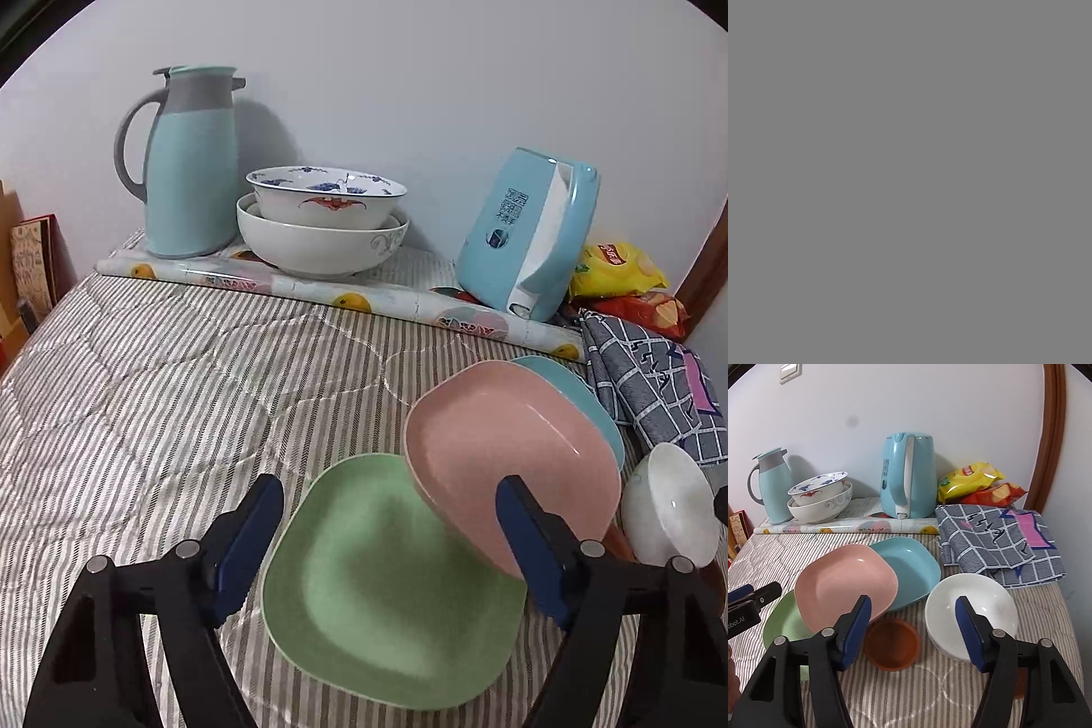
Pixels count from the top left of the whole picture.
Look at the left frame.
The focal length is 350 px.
Is distance camera to the rolled mat at (339, 292) smaller than 20 cm?
no
Range to the blue jug at (189, 163) (cm)?
29.8
If I'm looking through this camera, how far away is point (129, 318) (cm)?
29.2
does the camera sit more than 7 cm from the green plate at (389, 593)
yes
please estimate depth for the pink plate at (501, 454)
(in cm)
20.9
what depth is point (237, 440) at
(in cm)
22.7
Say which is more distant from the camera: point (513, 317) or point (550, 539).
point (513, 317)
Compute the depth of point (410, 333) in camera coordinates. (in cm)
33.9
